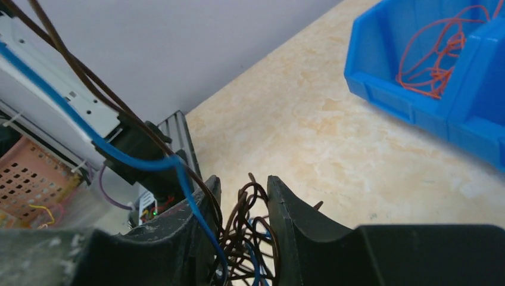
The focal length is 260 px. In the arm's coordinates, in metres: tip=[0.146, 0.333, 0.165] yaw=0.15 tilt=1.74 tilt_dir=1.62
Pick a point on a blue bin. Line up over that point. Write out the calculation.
Blue bin: pixel (461, 117)
Where the gripper would land: (328, 284)
Offset right in the picture ≈ 0.155 m
Offset up in the picture ≈ 0.076 m
Picture right, in the arm's axes = (cos(yaw), sin(yaw)) = (cos(0.15), sin(0.15)) = (0.989, 0.149)
Picture up, in the arm's axes = (-sin(yaw), cos(yaw)) = (-0.149, 0.989)
Move = offset right × picture right + offset up × picture up = 0.155 × (0.989, 0.149) + 0.076 × (-0.149, 0.989) = (0.142, 0.098) m
Target = tip + move = (0.146, 0.333) + (0.142, 0.098) = (0.288, 0.431) m
Distance to move = √(0.142² + 0.098²) = 0.173 m
Lined up before the move (within 0.02 m)? 0.173 ≥ 0.02, so no
